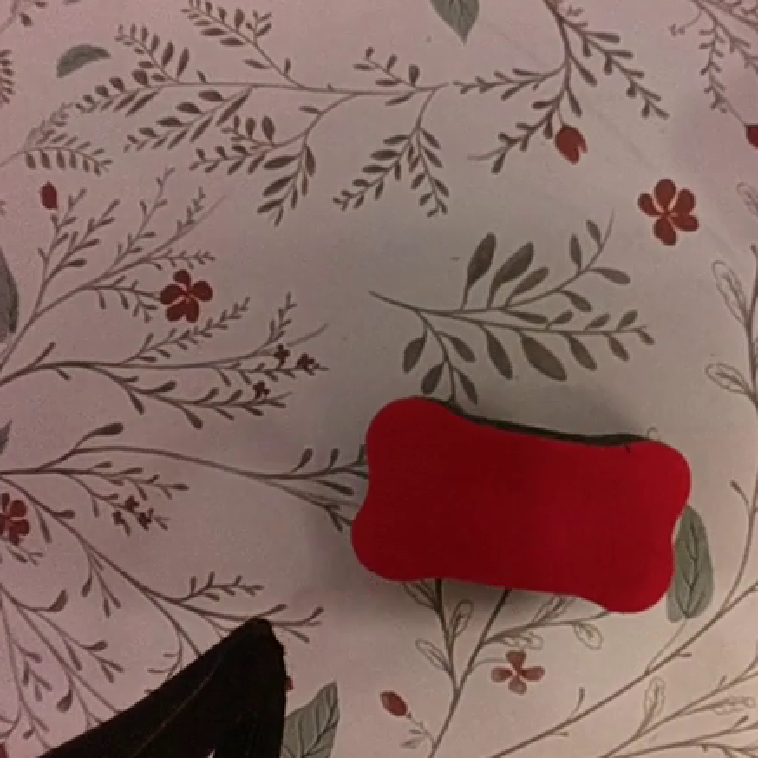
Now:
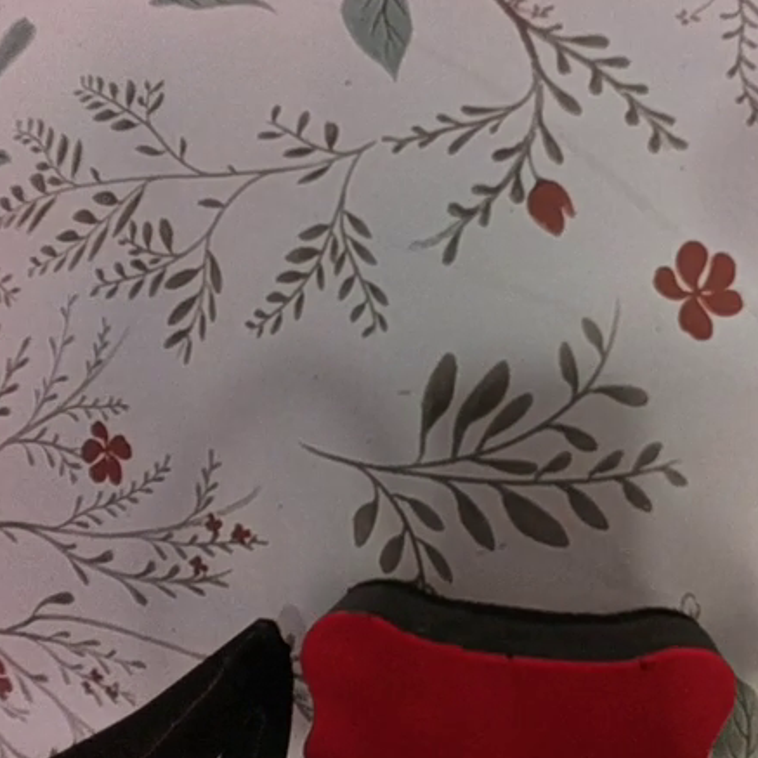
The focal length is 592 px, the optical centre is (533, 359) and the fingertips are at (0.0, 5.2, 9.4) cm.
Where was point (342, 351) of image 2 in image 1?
[410, 225]
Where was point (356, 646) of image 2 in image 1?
[413, 424]
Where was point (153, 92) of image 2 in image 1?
[261, 21]
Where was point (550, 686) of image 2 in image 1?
[560, 460]
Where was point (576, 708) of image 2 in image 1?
[578, 480]
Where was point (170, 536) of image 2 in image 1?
[238, 365]
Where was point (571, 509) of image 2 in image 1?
[570, 352]
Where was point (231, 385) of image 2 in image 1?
[314, 244]
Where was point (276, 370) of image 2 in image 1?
[354, 235]
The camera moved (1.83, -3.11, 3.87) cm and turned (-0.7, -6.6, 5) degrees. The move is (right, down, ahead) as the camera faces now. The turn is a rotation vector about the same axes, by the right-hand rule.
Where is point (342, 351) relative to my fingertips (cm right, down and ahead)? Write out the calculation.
In image 1: (410, 225)
Lens distortion: small
Corrected for the turn = (410, 225) rotated by (0.7, 6.6, -5) degrees = (468, 228)
Disparity in x = 468 - 342 = 126 px
Pixels from centre = 468 - 533 = -65 px
Depth = (focal length * move right - pixels from centre * move ahead) / disparity = (592 * 1.83 - (-65) * 3.87) / 126 = (1083.36 - (-251.55)) / 126 = 1334.91 / 126 = 10.6 cm
Right of the camera = (x - centre x) * depth / focal length = (342 - 533) * 10.6 / 592 = -3.4 cm
Down from the camera = (y - centre y) * depth / focal length = (351 - 359) * 10.6 / 592 = -0.1 cm
From the fingertips = (right, down, depth) - fingertips = (-3.4, -0.1, 10.6) - (0.0, 5.2, 9.4) = (-3.4, -5.3, 1.2) cm
Between the fingers? no
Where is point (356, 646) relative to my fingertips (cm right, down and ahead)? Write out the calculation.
In image 1: (413, 424)
Lens distortion: too large to triangulate
Depth by eye: about 8.2 cm
Right of the camera: about -2.7 cm
Down from the camera: about 4.4 cm
From the fingertips = (right, down, depth) - fingertips = (-2.7, 4.4, 8.2) - (0.0, 5.2, 9.4) = (-2.7, -0.8, -1.2) cm
Between the fingers? maybe
